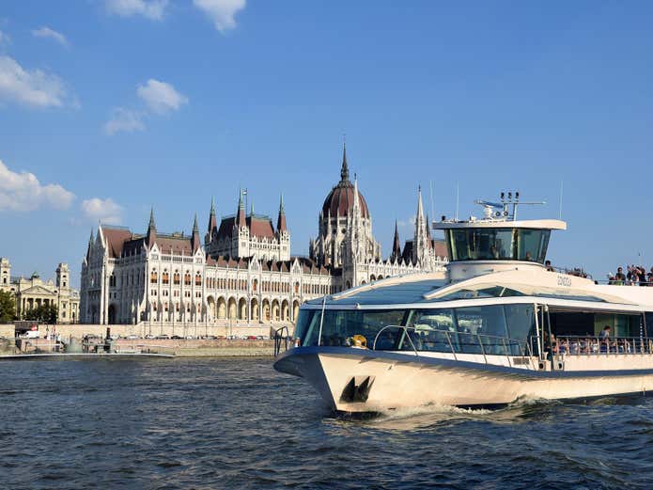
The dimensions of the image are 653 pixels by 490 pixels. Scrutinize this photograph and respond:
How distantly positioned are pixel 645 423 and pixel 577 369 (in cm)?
469

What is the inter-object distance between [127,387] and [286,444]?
20324 mm

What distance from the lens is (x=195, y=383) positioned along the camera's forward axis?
4184cm

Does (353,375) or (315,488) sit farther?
(353,375)

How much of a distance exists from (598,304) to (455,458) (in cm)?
1316

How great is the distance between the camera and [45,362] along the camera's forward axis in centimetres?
6555

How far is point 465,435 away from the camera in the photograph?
820 inches

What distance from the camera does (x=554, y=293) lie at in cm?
2871

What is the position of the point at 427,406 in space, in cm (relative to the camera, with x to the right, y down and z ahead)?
(303, 482, 2353)

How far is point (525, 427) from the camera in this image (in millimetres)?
22181

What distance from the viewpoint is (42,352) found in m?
78.4

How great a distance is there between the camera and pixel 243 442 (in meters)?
21.4

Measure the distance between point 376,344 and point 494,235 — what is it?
28.2 ft

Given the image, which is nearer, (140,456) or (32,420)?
(140,456)

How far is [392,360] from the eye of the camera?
72.6 feet

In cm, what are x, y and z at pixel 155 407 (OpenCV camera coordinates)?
(-649, 617, 3008)

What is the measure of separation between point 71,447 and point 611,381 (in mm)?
18887

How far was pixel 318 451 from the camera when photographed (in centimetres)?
1955

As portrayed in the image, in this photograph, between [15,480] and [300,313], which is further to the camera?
[300,313]

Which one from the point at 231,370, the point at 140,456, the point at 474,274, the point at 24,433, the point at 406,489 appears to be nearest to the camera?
the point at 406,489

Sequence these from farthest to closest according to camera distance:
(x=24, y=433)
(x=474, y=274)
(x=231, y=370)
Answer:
(x=231, y=370) > (x=474, y=274) > (x=24, y=433)

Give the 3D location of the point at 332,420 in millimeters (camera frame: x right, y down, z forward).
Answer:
(170, 5273, 23718)

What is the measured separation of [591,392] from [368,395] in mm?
10002
